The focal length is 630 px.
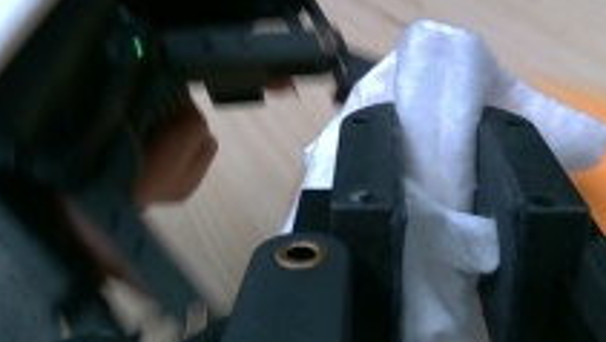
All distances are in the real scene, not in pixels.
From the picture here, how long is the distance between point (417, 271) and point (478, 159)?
2.3 cm

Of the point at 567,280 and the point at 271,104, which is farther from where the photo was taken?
the point at 271,104

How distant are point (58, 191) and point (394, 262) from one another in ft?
0.39

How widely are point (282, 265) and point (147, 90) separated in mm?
128

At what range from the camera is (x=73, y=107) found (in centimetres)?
16.6

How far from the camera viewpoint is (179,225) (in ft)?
1.16

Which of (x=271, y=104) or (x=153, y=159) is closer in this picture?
(x=153, y=159)

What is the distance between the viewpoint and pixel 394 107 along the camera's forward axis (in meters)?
0.10

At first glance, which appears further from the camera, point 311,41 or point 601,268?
point 311,41

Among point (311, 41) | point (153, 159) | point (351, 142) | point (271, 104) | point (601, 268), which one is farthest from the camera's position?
point (271, 104)

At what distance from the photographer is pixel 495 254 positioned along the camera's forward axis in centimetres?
8.3

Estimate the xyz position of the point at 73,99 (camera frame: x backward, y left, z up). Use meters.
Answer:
(-0.165, 0.058, 0.019)

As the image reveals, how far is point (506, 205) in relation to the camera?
7.8 centimetres

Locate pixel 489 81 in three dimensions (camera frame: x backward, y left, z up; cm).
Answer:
(-11.5, -3.6, 1.7)

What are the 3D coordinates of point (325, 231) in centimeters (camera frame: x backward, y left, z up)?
(-8.0, -0.3, -0.7)

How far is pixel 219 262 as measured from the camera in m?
0.33

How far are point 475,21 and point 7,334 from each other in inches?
47.53

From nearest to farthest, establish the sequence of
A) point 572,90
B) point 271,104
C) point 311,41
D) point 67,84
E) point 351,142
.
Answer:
point 351,142, point 67,84, point 311,41, point 572,90, point 271,104

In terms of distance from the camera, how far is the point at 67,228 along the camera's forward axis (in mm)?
181

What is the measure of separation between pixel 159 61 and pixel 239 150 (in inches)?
8.00

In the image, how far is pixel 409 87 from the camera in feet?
0.36

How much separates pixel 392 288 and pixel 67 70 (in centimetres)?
11.7

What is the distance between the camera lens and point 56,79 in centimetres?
15.8
